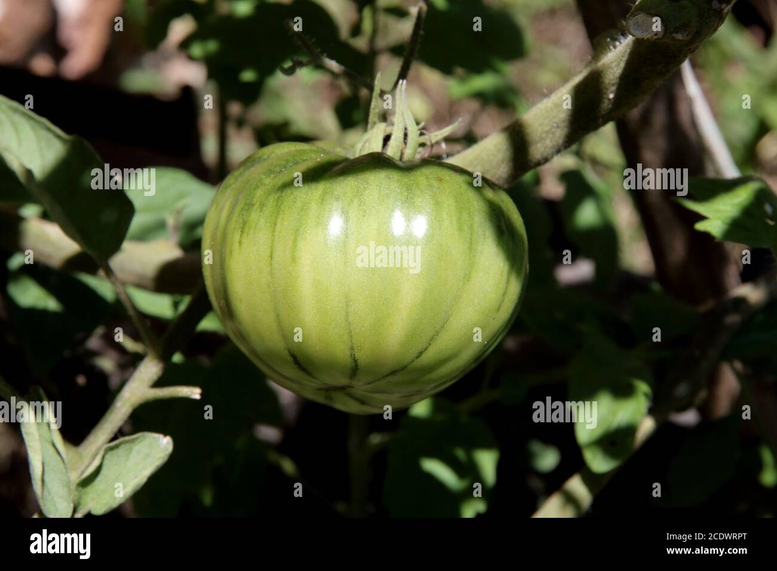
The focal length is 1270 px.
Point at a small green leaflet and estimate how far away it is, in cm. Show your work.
Position in the image: (611, 402)
Opposite edges: (606, 472), (608, 343)
Size in pixels = sqrt((608 - 606)^2 + (472 - 343)^2) = 129 px
Physical size: about 4.1 cm
Distance from the camera = focal length * physical size / size in pixels = 1270 * 4.1 / 129 = 40.4 cm
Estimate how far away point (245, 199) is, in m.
0.322
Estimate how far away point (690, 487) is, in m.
0.453
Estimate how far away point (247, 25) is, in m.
0.480
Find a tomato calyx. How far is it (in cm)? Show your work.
Position in the image: (398, 129)
Opposite edges: (367, 121), (441, 140)
Size in pixels = sqrt((441 - 367)^2 + (140 - 121)^2) = 76 px
Physical size: about 2.0 cm
Distance from the camera = focal length * physical size / size in pixels = 1270 * 2.0 / 76 = 33.4 cm
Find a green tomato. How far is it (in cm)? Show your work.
Position in the image: (363, 271)
Opposite edges: (204, 250), (519, 294)
Size in pixels = sqrt((519 - 204)^2 + (294 - 250)^2) = 318 px
Physical size: about 7.8 cm
Distance from the camera = focal length * physical size / size in pixels = 1270 * 7.8 / 318 = 31.2 cm
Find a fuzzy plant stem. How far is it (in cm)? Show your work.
Position in the image: (144, 385)
Opposite edges: (72, 478), (207, 300)
Size in pixels = sqrt((207 - 72)^2 + (478 - 300)^2) = 223 px
Physical size: about 6.4 cm
Distance from the camera = focal length * physical size / size in pixels = 1270 * 6.4 / 223 = 36.4 cm
